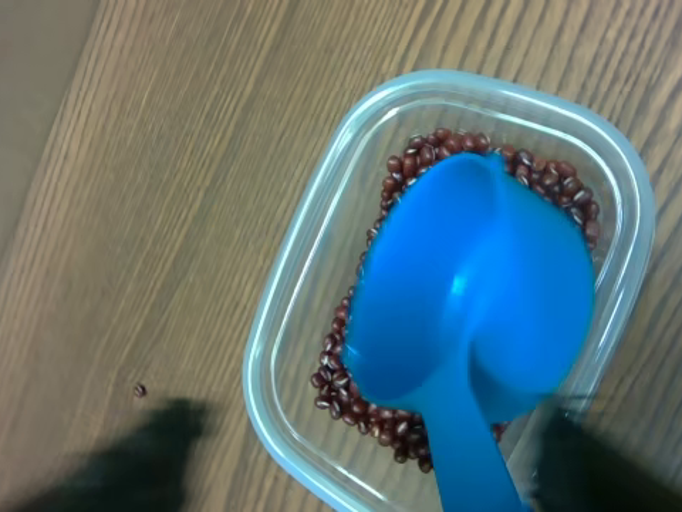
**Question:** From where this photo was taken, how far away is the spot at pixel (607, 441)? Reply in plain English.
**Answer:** 192 millimeters or so.

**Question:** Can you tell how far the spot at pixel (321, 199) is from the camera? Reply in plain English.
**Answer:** The spot at pixel (321, 199) sits about 178 millimeters away.

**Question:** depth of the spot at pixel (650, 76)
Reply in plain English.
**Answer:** Close to 195 millimeters.

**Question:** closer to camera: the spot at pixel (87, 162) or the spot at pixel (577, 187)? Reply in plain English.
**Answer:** The spot at pixel (577, 187), by the look of it.

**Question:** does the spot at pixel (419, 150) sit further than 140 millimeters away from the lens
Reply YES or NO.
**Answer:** YES

